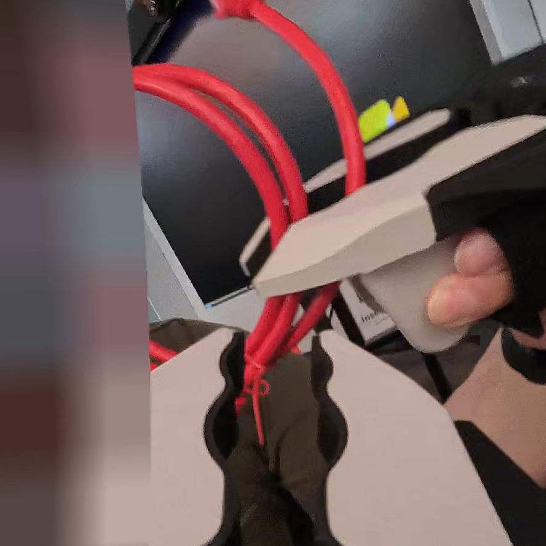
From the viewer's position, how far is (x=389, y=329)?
35.38 inches

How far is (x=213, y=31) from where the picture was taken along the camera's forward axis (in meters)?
1.80

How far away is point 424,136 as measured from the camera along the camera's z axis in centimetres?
17.3

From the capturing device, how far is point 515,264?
145 mm

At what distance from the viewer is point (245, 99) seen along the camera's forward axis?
0.16 metres

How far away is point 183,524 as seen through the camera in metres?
0.07

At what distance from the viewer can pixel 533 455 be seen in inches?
12.00

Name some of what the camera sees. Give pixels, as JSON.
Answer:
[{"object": "twist tie", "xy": [256, 390]}]
